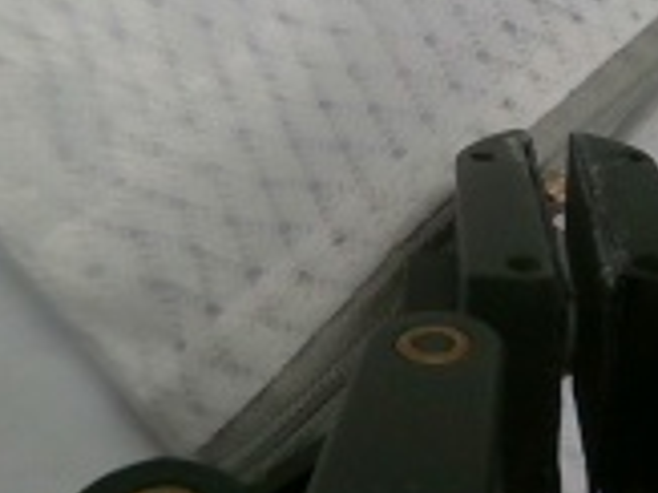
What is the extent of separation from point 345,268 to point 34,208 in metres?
0.038

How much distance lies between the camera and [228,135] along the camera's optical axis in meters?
0.123

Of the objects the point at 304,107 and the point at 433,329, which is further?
the point at 304,107

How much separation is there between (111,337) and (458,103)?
2.23 inches

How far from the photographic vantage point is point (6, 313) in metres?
0.110

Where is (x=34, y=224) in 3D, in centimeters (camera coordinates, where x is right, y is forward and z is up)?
(-3.5, 11.2, 0.3)

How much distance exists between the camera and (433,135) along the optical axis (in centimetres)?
12.2

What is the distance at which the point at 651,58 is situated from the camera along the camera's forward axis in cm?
15.2

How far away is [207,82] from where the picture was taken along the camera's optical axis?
12.5cm

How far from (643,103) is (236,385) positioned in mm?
92

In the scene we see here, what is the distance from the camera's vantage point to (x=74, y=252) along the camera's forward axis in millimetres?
112

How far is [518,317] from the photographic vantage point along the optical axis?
0.077 metres

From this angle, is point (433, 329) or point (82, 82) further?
point (82, 82)

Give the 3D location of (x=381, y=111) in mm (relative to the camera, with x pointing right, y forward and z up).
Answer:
(7, 119, 18)

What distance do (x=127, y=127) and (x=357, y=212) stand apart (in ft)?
0.097

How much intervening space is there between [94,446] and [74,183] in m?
0.032

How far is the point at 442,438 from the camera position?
0.204 ft

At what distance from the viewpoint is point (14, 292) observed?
4.35 inches

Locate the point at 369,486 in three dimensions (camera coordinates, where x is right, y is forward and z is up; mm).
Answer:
(3, 59, -16)
